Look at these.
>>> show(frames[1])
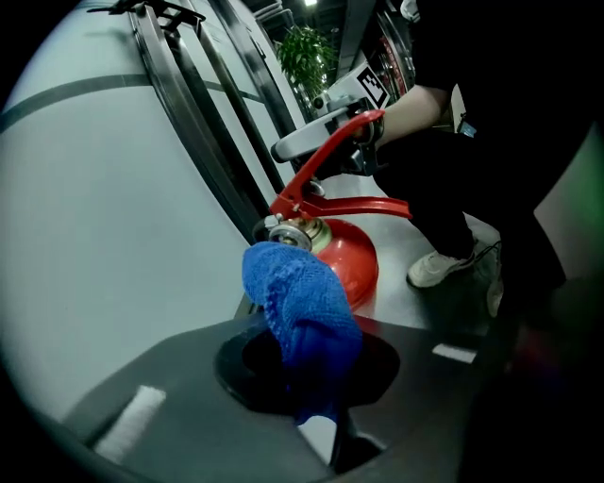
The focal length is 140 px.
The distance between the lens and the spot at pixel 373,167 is 0.192 metres.
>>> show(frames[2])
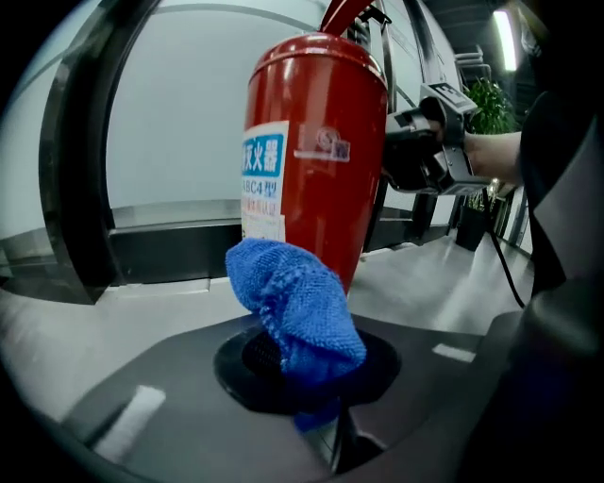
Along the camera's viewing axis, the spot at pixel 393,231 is 0.785 metres out.
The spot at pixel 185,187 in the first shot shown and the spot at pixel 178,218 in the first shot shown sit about 0.077 metres from each other.
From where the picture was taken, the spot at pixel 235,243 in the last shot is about 0.378 metres away.
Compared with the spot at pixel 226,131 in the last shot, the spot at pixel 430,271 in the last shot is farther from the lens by 0.308 metres.
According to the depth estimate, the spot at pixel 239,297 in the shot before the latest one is 0.351 metres from the camera.
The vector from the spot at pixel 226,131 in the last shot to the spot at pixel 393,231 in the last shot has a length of 0.926 metres.
